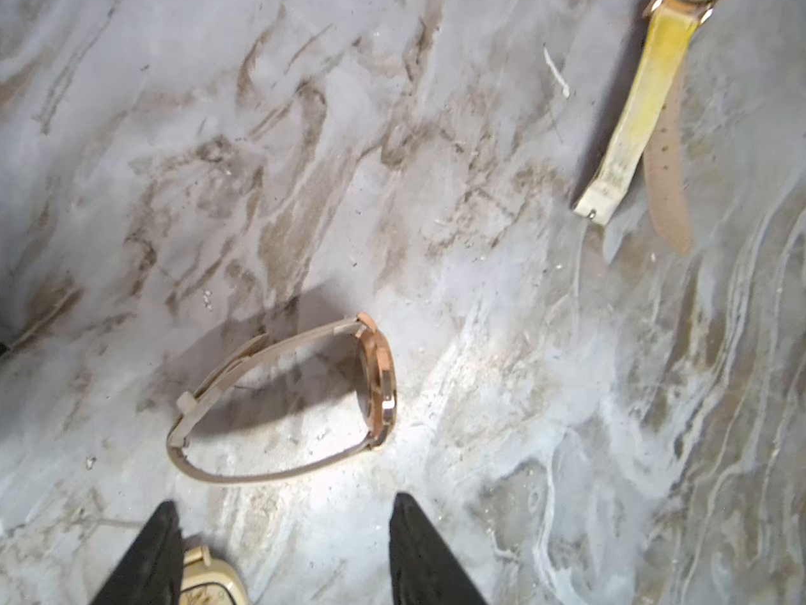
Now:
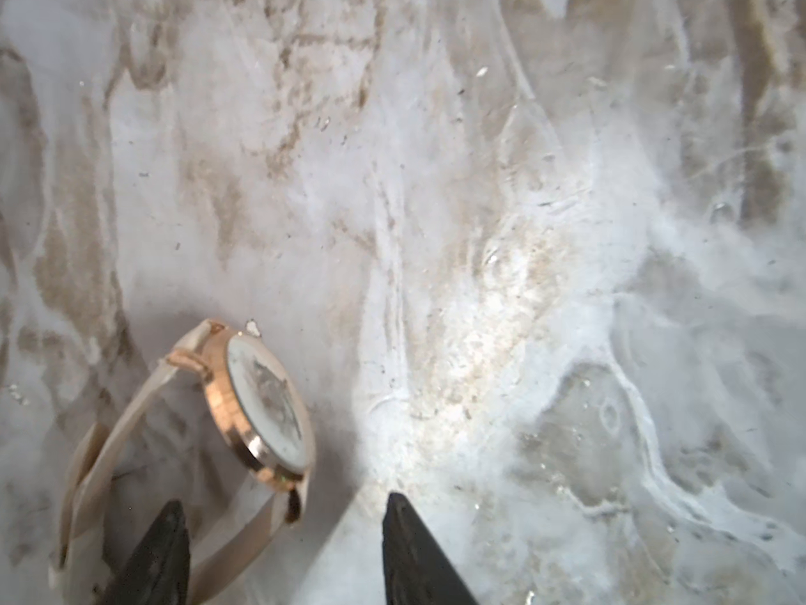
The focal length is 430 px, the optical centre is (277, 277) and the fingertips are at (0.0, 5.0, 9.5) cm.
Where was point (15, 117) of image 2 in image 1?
[303, 133]
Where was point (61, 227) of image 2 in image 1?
[294, 212]
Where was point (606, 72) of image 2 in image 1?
[615, 304]
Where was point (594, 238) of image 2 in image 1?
[571, 390]
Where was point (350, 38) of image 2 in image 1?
[505, 207]
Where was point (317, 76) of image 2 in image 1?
[478, 216]
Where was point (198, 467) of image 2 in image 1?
[293, 408]
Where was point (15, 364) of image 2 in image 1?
[216, 279]
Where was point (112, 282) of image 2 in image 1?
[305, 263]
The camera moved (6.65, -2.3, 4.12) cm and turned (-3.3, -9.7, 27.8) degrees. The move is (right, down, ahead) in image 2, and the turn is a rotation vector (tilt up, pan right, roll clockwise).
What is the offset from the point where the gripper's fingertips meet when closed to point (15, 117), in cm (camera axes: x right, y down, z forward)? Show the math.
Same point in image 1: (303, 133)
Lens distortion: small
With the camera's turn undone = (303, 133) rotated by (3.3, 9.7, -27.8) degrees = (296, 91)
Parallax in x = 296 - 15 = 281 px
Pixels from centre = 296 - 277 = 19 px
Depth = (focal length * move right - pixels from centre * move ahead) / parallax = (430 * 6.65 - 19 * 4.12) / 281 = (2859.5 - 78.28) / 281 = 2781.22 / 281 = 9.9 cm
Right of the camera ≈ -6.1 cm
Down from the camera ≈ -3.5 cm
Offset = (right, down, depth) - fingertips = (-6.1, -3.5, 9.9) - (0.0, 5.0, 9.5) = (-6.1, -8.5, 0.4) cm
Is that point where the fingertips would close? no
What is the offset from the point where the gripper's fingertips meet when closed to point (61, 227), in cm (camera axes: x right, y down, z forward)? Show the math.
Same point in image 1: (294, 212)
Lens distortion: small
With the camera's turn undone = (294, 212) rotated by (3.3, 9.7, -27.8) degrees = (326, 168)
Parallax in x = 326 - 61 = 265 px
Pixels from centre = 326 - 277 = 49 px
Depth = (focal length * move right - pixels from centre * move ahead) / parallax = (430 * 6.65 - 49 * 4.12) / 265 = (2859.5 - 201.88) / 265 = 2657.62 / 265 = 10.0 cm
Right of the camera = (x - centre x) * depth / focal length = (61 - 277) * 10.0 / 430 = -5.0 cm
Down from the camera = (y - centre y) * depth / focal length = (227 - 277) * 10.0 / 430 = -1.2 cm
Offset = (right, down, depth) - fingertips = (-5.0, -1.2, 10.0) - (0.0, 5.0, 9.5) = (-5.0, -6.2, 0.5) cm
Is that point where the fingertips would close? no
